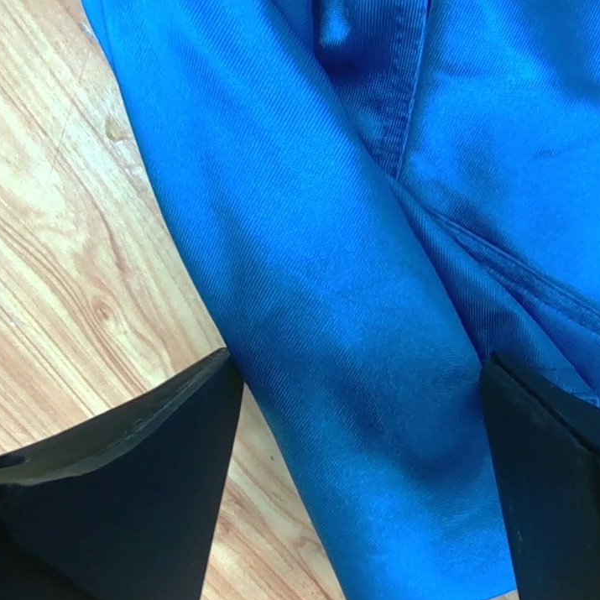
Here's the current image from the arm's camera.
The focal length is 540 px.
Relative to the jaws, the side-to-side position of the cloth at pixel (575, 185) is 5.7 cm to the right.
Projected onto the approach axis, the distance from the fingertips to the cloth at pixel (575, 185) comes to 3.2 cm.
